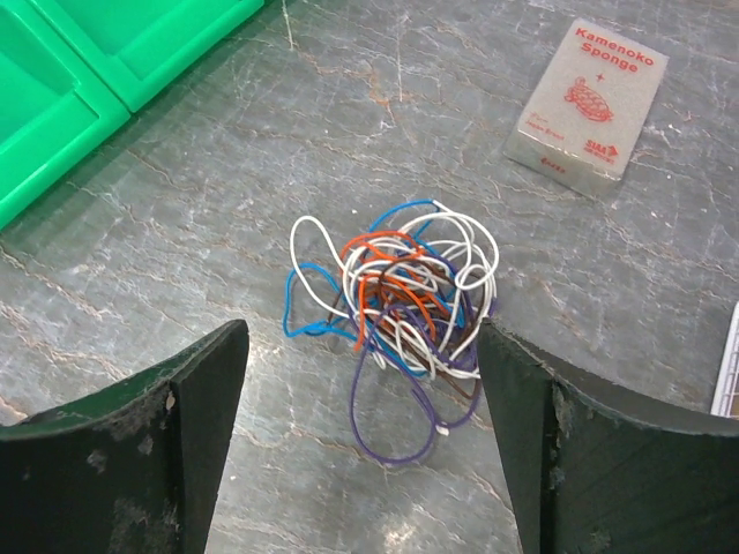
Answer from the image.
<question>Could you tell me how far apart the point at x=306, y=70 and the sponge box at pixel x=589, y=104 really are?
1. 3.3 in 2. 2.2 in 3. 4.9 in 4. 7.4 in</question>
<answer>4. 7.4 in</answer>
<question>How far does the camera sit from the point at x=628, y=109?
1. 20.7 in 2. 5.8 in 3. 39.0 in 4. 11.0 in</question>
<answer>4. 11.0 in</answer>
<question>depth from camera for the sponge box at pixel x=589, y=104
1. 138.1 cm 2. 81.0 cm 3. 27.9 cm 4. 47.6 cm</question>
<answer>3. 27.9 cm</answer>
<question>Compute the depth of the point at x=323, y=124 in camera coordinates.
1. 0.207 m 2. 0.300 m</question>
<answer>2. 0.300 m</answer>
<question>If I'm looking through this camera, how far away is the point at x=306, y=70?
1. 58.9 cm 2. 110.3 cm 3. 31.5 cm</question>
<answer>3. 31.5 cm</answer>
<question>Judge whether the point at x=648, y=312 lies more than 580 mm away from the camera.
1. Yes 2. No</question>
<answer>2. No</answer>
